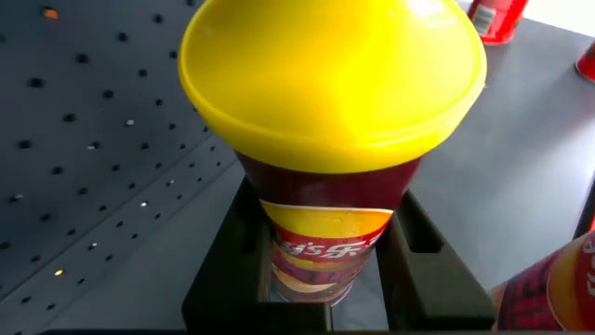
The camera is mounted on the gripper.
From where this photo was taken, how far away is the point at [106, 135] (centimeters)? A rough figure will do. Tell me briefly.
Maybe 21cm.
Looking at this photo, would you say the point at [436, 194] is nearer to the camera than the point at [19, 128]?
nope
what's the real distance the point at [95, 295] to the point at [514, 107]
Report lengths in centimeters. A rough figure will do. Tell me briefly.
roughly 46cm
What's the camera's distance to the point at [514, 107] (centimeters)? A rough figure will do. Tell me briefly.
34cm, roughly.
Is the point at [68, 186] less than 42cm from the camera?
yep
Distance from the point at [68, 186] to the point at [19, 128] (centimeters)? A rough figure will do. Tell me briefly.
It comes to 5cm.
